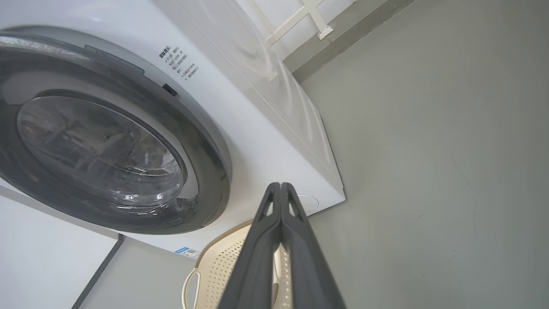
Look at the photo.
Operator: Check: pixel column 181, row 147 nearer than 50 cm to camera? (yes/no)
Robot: Yes
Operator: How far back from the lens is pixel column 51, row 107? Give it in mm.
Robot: Maybe 306 mm.
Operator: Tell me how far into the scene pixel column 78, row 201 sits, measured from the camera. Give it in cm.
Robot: Looks like 45.4 cm.
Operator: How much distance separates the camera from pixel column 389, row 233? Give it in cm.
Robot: Around 39.3 cm.
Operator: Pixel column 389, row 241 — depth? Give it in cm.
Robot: Roughly 38.6 cm from the viewpoint.
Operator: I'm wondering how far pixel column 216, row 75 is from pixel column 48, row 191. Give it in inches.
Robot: 18.2 in or so.
